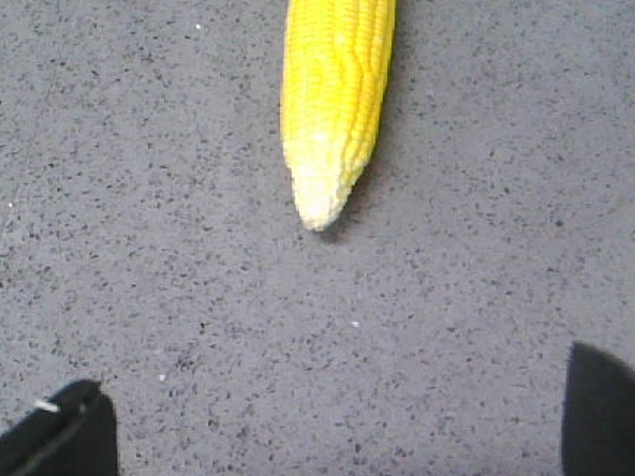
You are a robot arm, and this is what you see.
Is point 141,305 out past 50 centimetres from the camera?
No.
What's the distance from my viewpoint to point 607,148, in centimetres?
33.9 centimetres.
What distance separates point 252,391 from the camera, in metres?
0.273 metres.
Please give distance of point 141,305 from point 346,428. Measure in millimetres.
95 millimetres.
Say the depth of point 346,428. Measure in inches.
10.5 inches.
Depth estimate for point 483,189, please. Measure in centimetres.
32.5 centimetres.
